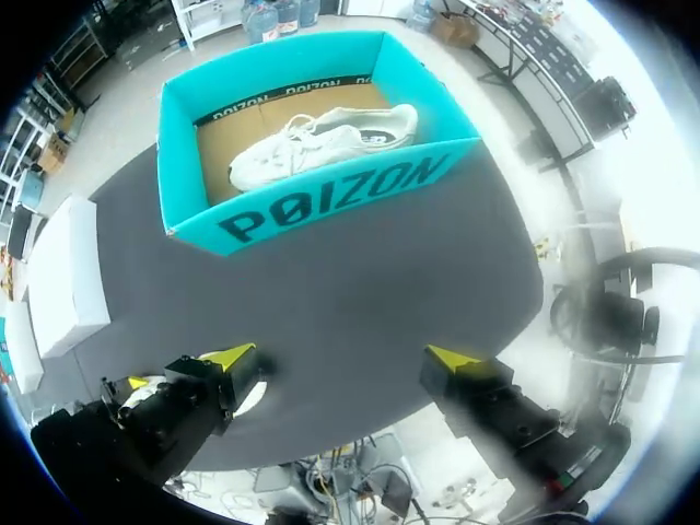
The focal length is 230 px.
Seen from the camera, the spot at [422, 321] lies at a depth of 36.5 centimeters.
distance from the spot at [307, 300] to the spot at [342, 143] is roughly 23.1 centimeters
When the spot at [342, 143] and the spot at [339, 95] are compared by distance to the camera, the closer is the spot at [342, 143].
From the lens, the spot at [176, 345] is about 30.6 centimeters away.
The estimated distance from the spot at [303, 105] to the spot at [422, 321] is 46.1 centimeters.
